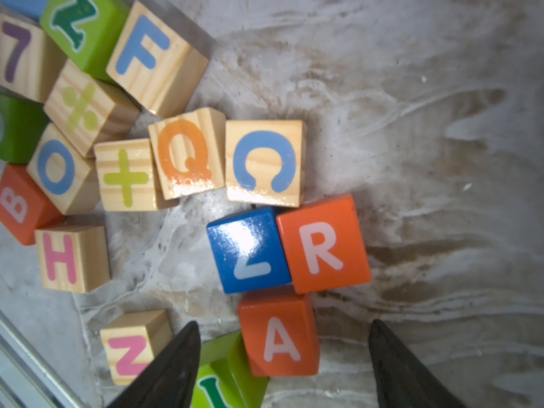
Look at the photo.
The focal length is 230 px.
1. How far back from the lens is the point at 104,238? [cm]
13
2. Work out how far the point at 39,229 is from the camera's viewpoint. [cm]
12
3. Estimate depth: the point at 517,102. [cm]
7
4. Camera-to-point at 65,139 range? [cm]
11
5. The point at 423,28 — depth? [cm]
8
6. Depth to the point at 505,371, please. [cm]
8
